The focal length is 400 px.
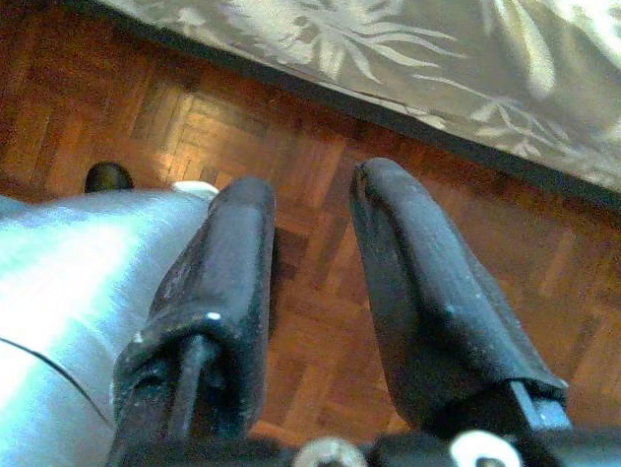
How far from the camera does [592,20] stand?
0.293 m

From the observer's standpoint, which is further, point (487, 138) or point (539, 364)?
point (487, 138)

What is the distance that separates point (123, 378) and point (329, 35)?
1.342 ft

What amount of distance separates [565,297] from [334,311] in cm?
45.5

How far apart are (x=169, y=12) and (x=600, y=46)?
44.2 cm

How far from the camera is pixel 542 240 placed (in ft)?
2.423

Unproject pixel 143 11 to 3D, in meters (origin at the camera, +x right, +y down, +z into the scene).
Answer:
(-0.214, -0.283, 0.491)

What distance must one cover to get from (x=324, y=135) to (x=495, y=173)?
31.8 centimetres

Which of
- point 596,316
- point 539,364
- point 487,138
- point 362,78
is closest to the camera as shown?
point 539,364

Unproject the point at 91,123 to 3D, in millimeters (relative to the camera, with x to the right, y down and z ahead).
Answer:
(-364, -182, 640)

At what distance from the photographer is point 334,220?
70.1 centimetres

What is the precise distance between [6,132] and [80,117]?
0.120 meters

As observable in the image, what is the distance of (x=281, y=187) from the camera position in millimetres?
683

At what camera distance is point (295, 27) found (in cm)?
40.0

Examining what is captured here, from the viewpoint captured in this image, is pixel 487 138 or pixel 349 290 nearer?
pixel 487 138

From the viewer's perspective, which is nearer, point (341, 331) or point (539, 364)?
point (539, 364)

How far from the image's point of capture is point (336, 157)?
0.683 m

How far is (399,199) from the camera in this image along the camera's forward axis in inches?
2.85

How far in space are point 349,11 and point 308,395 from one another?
25.18 inches

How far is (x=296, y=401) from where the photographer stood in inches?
29.08

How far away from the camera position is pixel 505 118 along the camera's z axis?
46.6 centimetres

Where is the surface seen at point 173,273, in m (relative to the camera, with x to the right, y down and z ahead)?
(-0.024, 0.007, 0.068)

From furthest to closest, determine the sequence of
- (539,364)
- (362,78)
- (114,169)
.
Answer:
(114,169), (362,78), (539,364)
